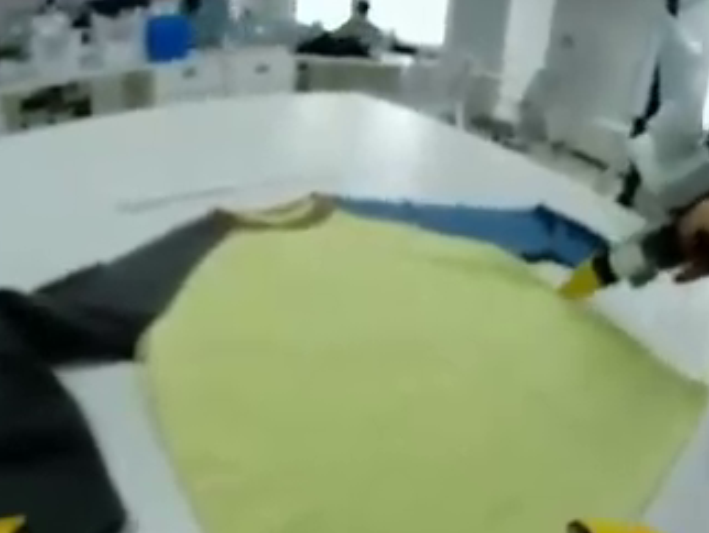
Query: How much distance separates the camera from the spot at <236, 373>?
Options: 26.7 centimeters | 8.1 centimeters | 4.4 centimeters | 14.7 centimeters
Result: 26.7 centimeters
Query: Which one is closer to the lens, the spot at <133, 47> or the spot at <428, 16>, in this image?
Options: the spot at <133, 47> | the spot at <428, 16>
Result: the spot at <133, 47>
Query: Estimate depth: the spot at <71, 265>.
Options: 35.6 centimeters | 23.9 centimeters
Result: 35.6 centimeters
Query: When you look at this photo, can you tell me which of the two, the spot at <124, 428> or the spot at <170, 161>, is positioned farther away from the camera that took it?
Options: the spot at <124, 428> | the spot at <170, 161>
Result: the spot at <170, 161>
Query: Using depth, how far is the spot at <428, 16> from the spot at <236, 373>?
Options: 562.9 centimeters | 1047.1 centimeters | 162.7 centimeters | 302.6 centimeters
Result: 562.9 centimeters
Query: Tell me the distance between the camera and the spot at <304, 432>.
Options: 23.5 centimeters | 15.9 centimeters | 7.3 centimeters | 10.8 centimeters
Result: 23.5 centimeters
